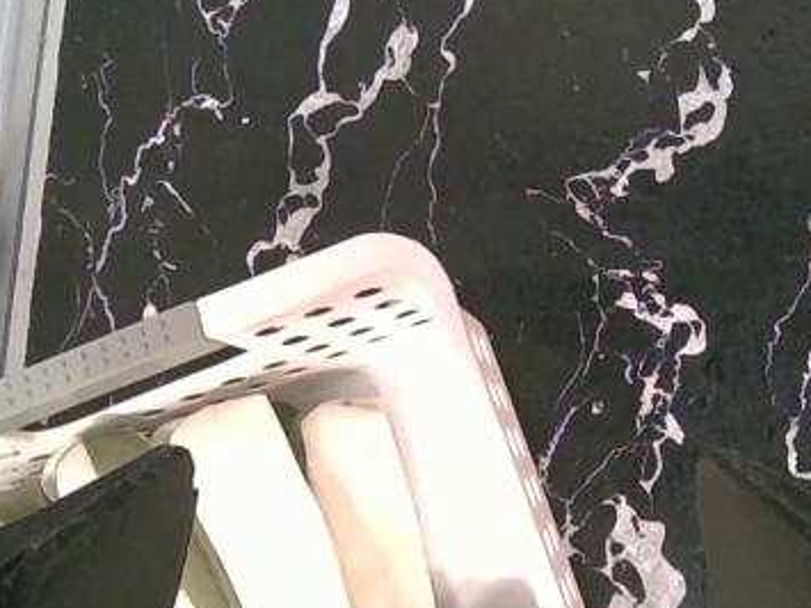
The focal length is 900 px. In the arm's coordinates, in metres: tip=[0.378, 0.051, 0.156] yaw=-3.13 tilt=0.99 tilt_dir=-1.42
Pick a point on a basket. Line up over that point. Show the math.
Basket: pixel (357, 321)
Going straight down, the gripper lands at: (540, 464)
Offset right in the picture ≈ -0.047 m
Offset up in the picture ≈ 0.041 m
Picture right, in the arm's axes = (cos(yaw), sin(yaw)) = (cos(-3.13), sin(-3.13)) = (-1.000, -0.012)
Picture up, in the arm's axes = (-sin(yaw), cos(yaw)) = (0.012, -1.000)
Move = offset right * picture right + offset up * picture up = -0.047 * (-1.000, -0.012) + 0.041 * (0.012, -1.000) = (0.047, -0.040) m
New position = tip + move = (0.378, 0.051) + (0.047, -0.040) = (0.425, 0.011) m
Distance to move = sqrt(0.047^2 + (-0.040)^2) = 0.062 m
Lined up already (within 0.02 m)? 0.062 >= 0.02, so no
